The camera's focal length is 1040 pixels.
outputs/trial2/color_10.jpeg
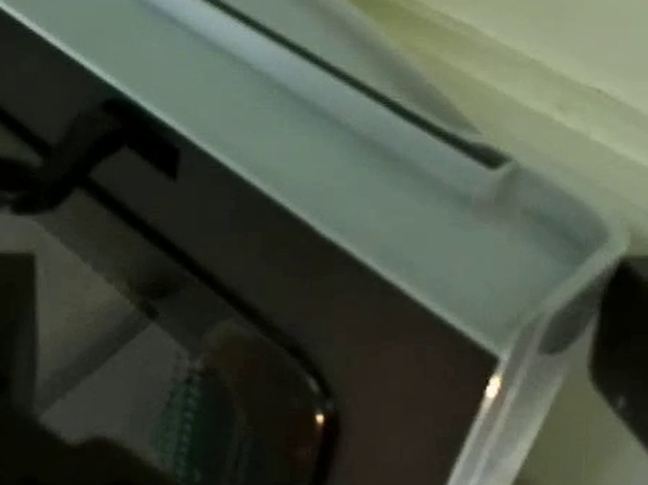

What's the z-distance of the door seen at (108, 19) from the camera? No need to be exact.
191 mm
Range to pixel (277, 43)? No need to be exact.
183 mm
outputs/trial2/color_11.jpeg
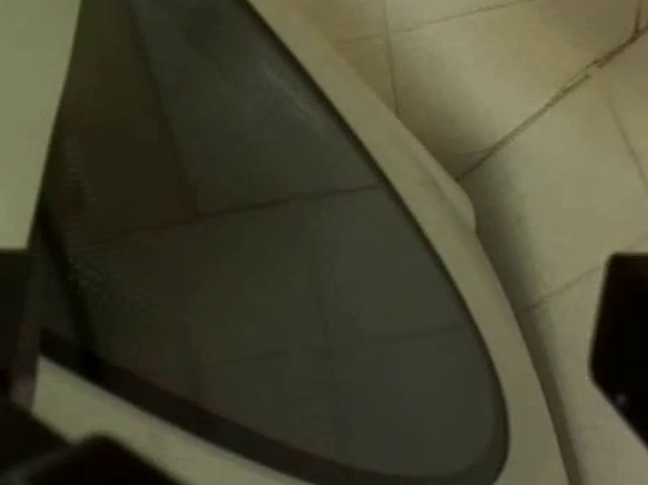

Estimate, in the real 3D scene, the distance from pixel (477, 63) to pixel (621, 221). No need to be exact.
93 mm
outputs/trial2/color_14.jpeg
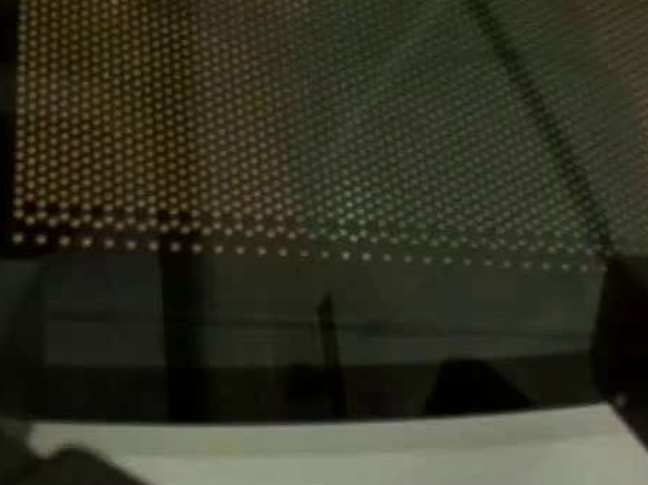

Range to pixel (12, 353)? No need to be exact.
128 mm
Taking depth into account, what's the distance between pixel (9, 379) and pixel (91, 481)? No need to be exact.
39 mm
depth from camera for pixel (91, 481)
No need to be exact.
92 mm
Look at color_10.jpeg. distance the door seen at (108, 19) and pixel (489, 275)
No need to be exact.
85 mm
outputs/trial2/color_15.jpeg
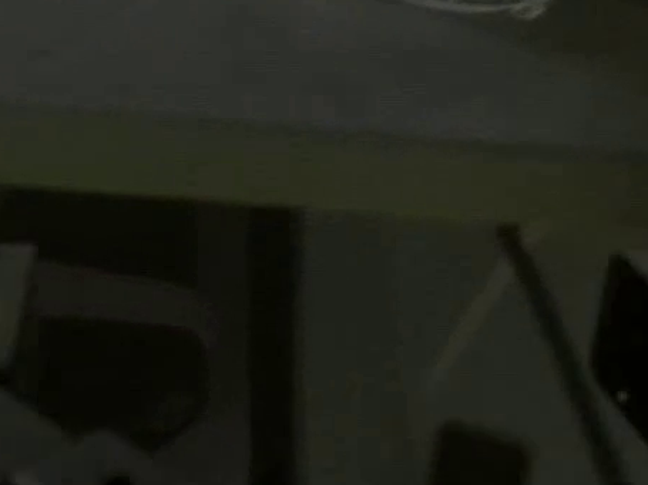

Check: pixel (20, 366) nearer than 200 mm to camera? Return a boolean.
true
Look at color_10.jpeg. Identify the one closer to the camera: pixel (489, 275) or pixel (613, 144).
pixel (489, 275)
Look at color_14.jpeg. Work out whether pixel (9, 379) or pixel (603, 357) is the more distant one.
pixel (603, 357)
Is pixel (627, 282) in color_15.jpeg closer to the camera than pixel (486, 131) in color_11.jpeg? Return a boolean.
true
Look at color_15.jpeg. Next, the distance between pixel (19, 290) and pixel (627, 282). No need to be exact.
88 mm
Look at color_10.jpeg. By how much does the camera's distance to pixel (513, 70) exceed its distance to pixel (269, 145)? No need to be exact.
299 mm
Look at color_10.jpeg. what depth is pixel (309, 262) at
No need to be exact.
163 mm
